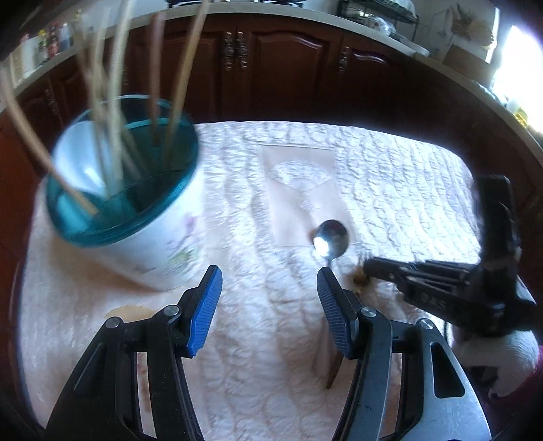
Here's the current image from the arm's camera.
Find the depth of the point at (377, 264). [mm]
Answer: 185
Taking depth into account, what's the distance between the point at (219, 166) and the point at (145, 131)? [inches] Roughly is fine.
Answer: 4
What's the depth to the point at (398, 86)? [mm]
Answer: 712
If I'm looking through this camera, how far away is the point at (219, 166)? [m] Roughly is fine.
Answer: 0.24
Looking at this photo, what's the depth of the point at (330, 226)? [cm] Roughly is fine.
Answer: 22
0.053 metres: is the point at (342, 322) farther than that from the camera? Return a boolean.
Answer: True
